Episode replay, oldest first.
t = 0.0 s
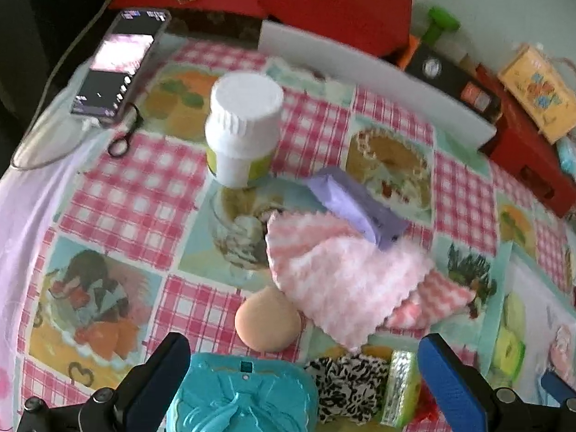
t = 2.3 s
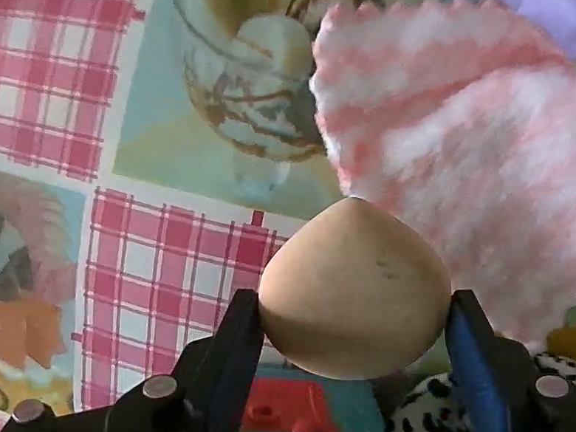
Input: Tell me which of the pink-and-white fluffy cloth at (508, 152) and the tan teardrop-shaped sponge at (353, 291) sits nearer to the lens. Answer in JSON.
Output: {"answer": "tan teardrop-shaped sponge"}
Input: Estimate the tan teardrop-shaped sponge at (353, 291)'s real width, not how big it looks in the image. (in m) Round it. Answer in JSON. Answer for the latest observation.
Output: {"answer_m": 0.05}
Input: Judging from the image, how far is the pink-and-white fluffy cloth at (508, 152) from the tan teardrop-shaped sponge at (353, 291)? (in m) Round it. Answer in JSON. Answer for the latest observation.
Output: {"answer_m": 0.07}
